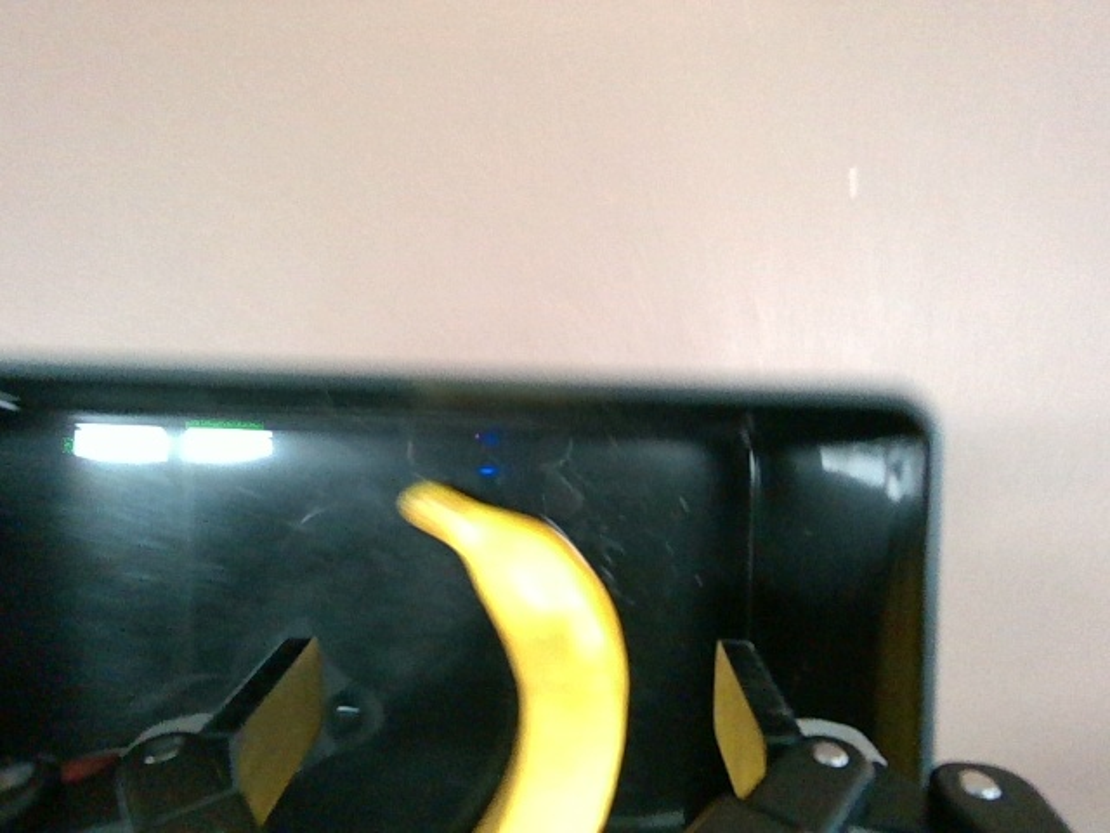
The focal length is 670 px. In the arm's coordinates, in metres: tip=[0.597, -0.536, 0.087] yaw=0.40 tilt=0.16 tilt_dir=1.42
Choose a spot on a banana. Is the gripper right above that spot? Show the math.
Banana: at (555, 660)
Going straight down, the gripper lands at: (515, 619)
Error right in the picture ≈ 0.013 m
Error up in the picture ≈ -0.013 m
Picture right, in the arm's axes = (cos(yaw), sin(yaw)) = (cos(0.40), sin(0.40)) = (0.921, 0.389)
Picture up, in the arm's axes = (-sin(yaw), cos(yaw)) = (-0.389, 0.921)
Move = error right * picture right + error up * picture up = 0.013 * (0.921, 0.389) + (-0.013) * (-0.389, 0.921) = (0.017, -0.007) m
Goal = tip + move = (0.597, -0.536) + (0.017, -0.007) = (0.614, -0.543) m
Length of the move = sqrt(0.017^2 + (-0.007)^2) = 0.018 m
Lined up (within 0.02 m)? 0.018 < 0.02, so yes
